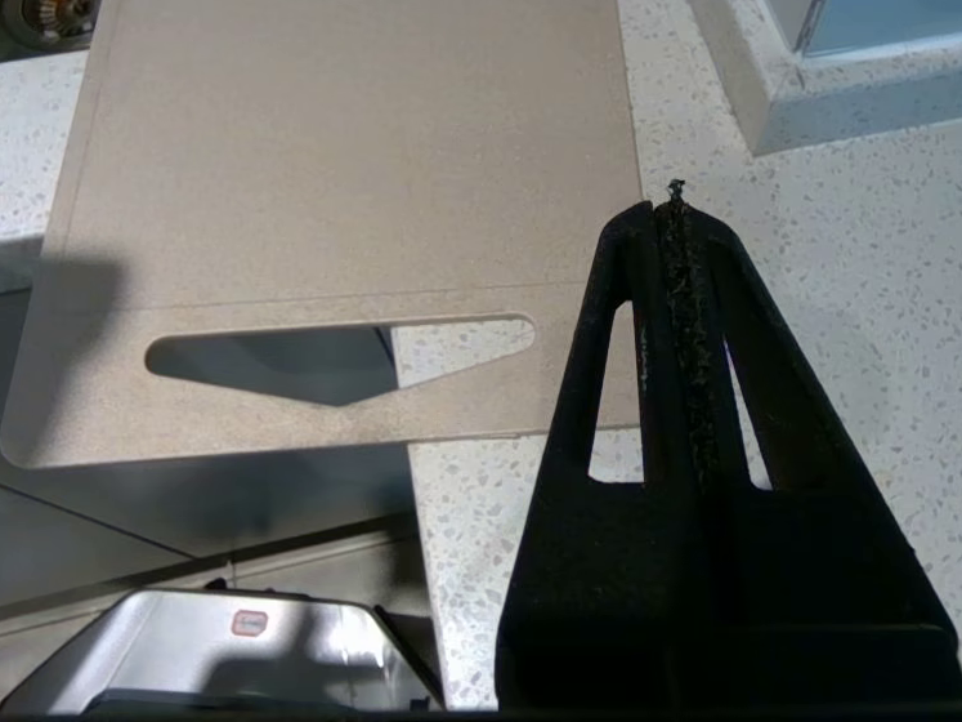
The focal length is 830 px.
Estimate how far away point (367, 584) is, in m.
1.005
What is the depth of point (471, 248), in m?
0.353
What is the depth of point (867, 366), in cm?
34.1
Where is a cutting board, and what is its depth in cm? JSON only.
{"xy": [353, 150], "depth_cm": 37.4}
